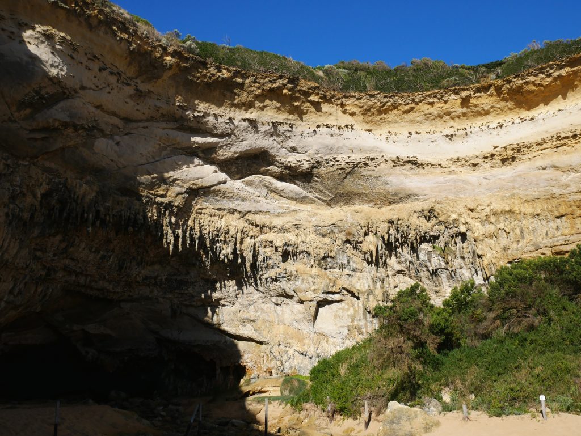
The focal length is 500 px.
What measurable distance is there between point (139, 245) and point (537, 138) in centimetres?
1342

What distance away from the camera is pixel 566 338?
12383 mm

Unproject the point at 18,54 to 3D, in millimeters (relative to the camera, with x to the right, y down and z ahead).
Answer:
(-7006, -4222, 12891)

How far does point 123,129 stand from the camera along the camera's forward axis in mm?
15156

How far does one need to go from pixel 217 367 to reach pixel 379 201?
26.2ft

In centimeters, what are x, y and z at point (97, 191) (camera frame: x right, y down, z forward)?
(-555, -75, 1443)

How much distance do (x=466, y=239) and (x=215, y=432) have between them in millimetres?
9976

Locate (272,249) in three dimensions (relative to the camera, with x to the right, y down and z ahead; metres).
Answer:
(-0.61, 1.06, 16.95)

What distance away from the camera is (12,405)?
41.5 feet

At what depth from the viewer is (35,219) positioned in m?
13.2

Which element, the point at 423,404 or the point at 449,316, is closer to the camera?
the point at 423,404

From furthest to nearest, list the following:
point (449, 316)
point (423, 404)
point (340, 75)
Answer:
1. point (340, 75)
2. point (449, 316)
3. point (423, 404)

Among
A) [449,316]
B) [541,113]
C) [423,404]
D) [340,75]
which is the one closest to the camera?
[423,404]

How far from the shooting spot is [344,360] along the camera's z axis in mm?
14055

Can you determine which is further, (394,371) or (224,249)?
(224,249)

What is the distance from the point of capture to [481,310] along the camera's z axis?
14531 millimetres

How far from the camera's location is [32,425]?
1079 cm

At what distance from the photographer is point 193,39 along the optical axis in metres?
20.6

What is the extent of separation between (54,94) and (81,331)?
722cm

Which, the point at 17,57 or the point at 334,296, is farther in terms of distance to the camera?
the point at 334,296

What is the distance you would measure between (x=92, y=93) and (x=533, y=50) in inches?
666

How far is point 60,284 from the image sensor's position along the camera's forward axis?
14.5m

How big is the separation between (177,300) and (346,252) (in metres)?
5.89
